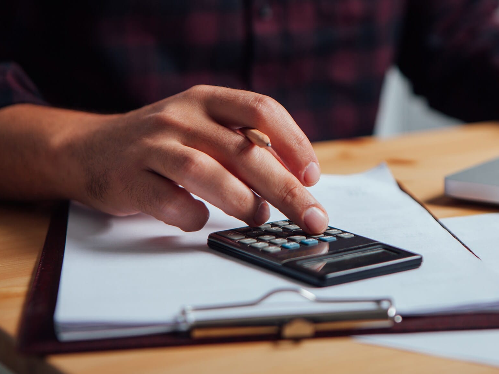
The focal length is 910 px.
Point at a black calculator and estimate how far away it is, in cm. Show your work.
Location: (313, 254)
Edge pixels: (208, 241), (419, 264)
Size in the image = √((419 - 208)² + (264 - 241)²) = 212 px
Physical size ≈ 9.8 cm
Depth = focal length · physical size / size in the image = 910 · 9.8 / 212 = 42.1 cm
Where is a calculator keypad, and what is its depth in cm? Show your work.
Location: (281, 237)
Edge pixels: (218, 233), (354, 235)
Size in the image = √((354 - 218)² + (235 - 233)²) = 136 px
Physical size ≈ 6.7 cm
Depth = focal length · physical size / size in the image = 910 · 6.7 / 136 = 44.8 cm
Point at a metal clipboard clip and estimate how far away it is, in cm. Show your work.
Location: (288, 320)
Edge pixels: (177, 324), (399, 316)
Size in the image = √((399 - 177)² + (324 - 316)²) = 222 px
Physical size ≈ 8.9 cm
Depth = focal length · physical size / size in the image = 910 · 8.9 / 222 = 36.5 cm
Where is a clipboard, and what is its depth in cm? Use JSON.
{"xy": [205, 332], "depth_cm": 36.7}
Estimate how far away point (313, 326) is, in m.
0.37
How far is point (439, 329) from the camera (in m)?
0.37
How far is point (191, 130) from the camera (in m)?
0.48
